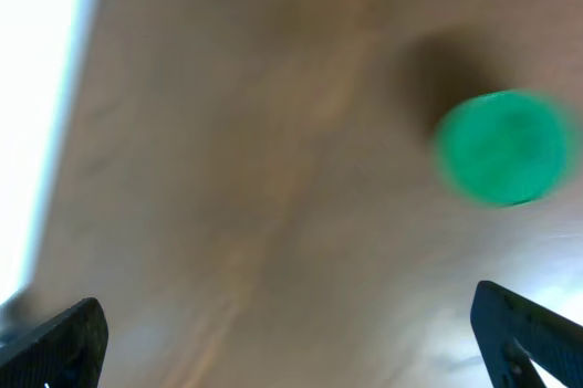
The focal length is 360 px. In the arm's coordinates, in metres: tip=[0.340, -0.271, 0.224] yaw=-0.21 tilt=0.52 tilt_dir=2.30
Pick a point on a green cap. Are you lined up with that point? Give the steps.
Green cap: at (506, 138)
Where the gripper would land: (397, 196)
Gap right in the image ≈ 0.066 m
Gap up in the image ≈ 0.050 m
Image right, in the arm's axes = (cos(yaw), sin(yaw)) = (cos(-0.21), sin(-0.21)) = (0.978, -0.208)
Image up, in the arm's axes = (-sin(yaw), cos(yaw)) = (0.208, 0.978)
Move = gap right × image right + gap up × image up = 0.066 × (0.978, -0.208) + 0.050 × (0.208, 0.978) = (0.075, 0.035) m
Target = tip + move = (0.340, -0.271) + (0.075, 0.035) = (0.415, -0.236) m
Distance to move = √(0.075² + 0.035²) = 0.083 m
Lined up (within 0.02 m)? 0.083 ≥ 0.02, so no
